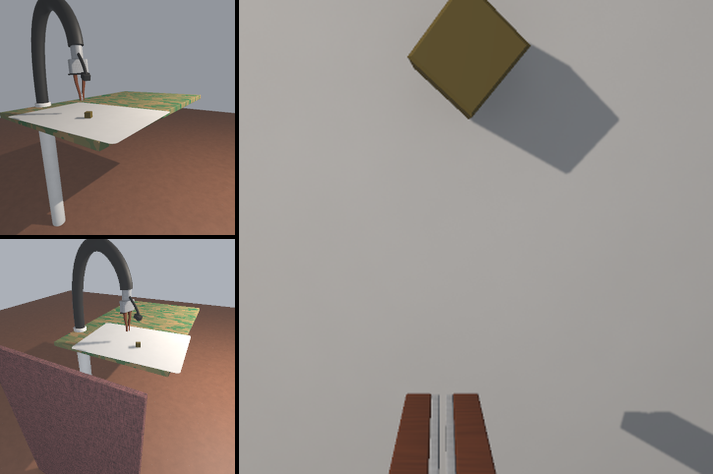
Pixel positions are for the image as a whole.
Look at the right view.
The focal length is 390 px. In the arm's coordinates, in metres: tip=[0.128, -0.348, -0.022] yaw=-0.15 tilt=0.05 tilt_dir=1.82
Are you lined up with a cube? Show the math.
Cube: pixel (468, 52)
Spot straight below the gripper: (444, 313)
Gap right in the image ≈ 0.007 m
Gap up in the image ≈ 0.098 m
Image right, in the arm's axes = (cos(yaw), sin(yaw)) = (cos(-0.15), sin(-0.15)) = (0.989, -0.149)
Image up, in the arm's axes = (-sin(yaw), cos(yaw)) = (0.149, 0.989)
Move = gap right * image right + gap up * image up = 0.007 * (0.989, -0.149) + 0.098 * (0.149, 0.989) = (0.022, 0.096) m
Target = tip + move = (0.128, -0.348) + (0.022, 0.096) = (0.150, -0.252) m
Length of the move = sqrt(0.022^2 + 0.096^2) = 0.098 m
Lined up (within 0.02 m)? 0.098 >= 0.02, so no
